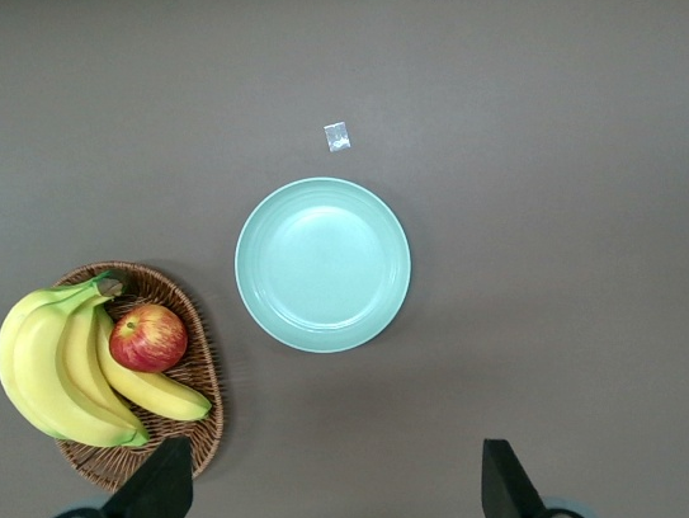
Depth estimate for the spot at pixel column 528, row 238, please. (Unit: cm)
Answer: 56.0 cm
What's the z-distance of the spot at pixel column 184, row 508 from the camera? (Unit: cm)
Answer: 14.6 cm
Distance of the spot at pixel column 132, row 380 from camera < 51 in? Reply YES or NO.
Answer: YES
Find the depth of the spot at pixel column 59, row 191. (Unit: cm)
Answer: 59.4 cm
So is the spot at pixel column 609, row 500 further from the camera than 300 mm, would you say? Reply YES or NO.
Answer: YES
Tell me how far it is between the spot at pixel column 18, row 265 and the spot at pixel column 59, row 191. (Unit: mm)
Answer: 104 mm
